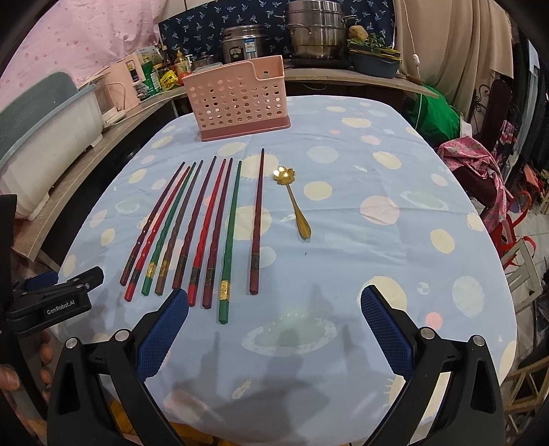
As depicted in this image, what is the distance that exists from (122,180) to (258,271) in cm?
37.8

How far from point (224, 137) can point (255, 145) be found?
86 millimetres

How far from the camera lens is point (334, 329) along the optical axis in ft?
0.510

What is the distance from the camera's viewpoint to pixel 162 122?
69.1 cm

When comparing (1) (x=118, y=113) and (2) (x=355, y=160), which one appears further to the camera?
(1) (x=118, y=113)

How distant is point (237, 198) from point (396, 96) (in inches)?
35.57

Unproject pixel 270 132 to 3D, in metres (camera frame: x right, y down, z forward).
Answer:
(-0.011, -0.187, 0.376)

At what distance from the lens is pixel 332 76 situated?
613mm

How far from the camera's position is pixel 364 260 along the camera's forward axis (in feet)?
0.626

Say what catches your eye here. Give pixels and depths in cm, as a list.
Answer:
- pink holder (240, 100): 33.1 cm
- gold spoon (295, 202): 24.9 cm
- bench (395, 165): 27.6 cm

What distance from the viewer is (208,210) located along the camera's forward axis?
255 mm

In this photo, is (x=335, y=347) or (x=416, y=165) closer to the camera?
(x=335, y=347)

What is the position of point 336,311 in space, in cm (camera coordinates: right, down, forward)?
(5.0, 6.8, 16.5)

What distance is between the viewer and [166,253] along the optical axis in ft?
0.725

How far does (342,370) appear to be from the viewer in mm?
133

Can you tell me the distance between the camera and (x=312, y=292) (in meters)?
0.179

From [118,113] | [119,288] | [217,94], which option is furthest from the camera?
[118,113]

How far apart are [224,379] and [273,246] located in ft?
0.445
